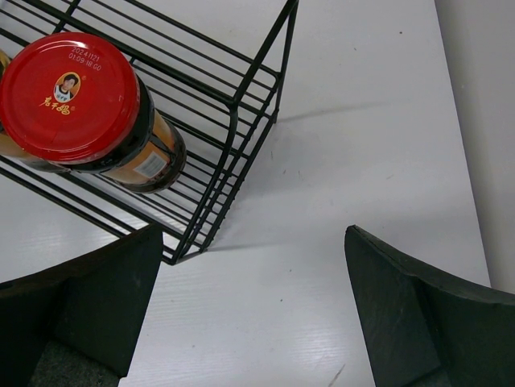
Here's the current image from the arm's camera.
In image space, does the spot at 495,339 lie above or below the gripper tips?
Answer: below
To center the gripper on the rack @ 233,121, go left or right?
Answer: left
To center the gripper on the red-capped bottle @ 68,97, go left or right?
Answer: left
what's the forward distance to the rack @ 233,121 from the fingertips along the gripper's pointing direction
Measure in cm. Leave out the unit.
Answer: 8.2
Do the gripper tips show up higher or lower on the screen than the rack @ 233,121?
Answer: lower
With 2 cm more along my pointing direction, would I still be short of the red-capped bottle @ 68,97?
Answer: yes
